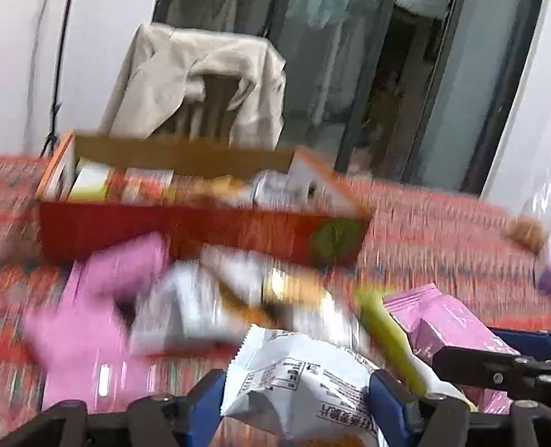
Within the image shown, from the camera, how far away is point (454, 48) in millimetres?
2233

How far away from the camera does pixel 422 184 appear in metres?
2.66

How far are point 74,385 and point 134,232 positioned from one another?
15.9 centimetres

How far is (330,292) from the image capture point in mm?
393

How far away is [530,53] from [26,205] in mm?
3026

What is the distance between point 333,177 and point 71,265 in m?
0.32

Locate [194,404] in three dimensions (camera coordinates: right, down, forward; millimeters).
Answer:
(-22, 47, 101)

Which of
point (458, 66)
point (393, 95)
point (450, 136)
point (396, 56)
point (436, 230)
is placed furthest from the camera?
point (393, 95)

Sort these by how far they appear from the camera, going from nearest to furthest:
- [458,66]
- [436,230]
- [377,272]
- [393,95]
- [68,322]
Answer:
[68,322], [377,272], [436,230], [458,66], [393,95]

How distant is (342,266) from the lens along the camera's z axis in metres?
0.44

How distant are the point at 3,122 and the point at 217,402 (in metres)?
1.61

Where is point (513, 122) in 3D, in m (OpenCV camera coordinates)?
(1.624, -0.751, 2.513)

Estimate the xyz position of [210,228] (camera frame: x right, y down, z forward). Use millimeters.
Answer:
(-58, 4, 370)

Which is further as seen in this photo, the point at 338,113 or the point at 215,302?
the point at 338,113

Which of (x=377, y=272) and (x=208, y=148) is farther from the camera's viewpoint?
(x=208, y=148)

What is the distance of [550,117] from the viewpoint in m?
2.29

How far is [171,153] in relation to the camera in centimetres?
54.9

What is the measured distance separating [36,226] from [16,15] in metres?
1.27

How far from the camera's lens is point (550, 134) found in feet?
7.54

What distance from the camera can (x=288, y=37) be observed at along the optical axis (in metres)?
2.33

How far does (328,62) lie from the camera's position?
247.4cm

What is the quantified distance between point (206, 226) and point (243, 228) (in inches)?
1.40

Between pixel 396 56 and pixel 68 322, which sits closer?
pixel 68 322
